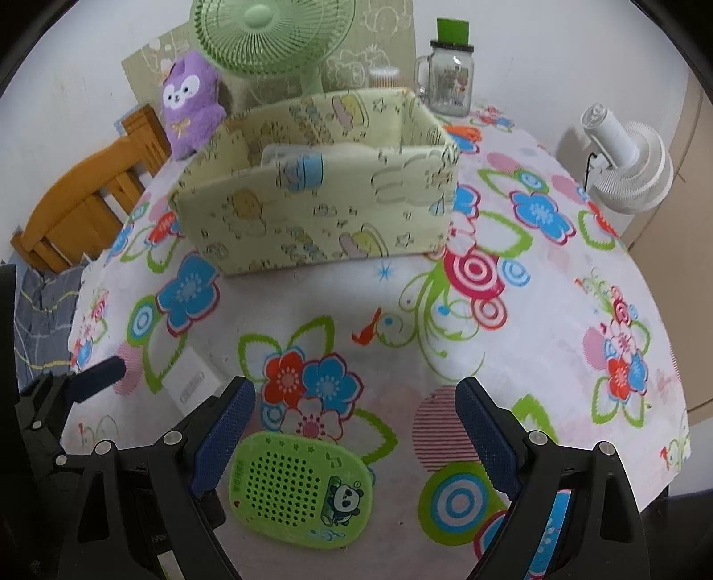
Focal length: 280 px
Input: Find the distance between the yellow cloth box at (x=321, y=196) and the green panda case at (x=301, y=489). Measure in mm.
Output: 179mm
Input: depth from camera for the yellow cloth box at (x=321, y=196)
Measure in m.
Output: 0.159m
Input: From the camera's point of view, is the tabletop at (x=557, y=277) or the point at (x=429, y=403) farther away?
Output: the tabletop at (x=557, y=277)
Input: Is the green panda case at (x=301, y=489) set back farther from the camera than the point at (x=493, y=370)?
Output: no
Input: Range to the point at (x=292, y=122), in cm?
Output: 23.5cm
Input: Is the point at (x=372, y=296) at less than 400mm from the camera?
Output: yes
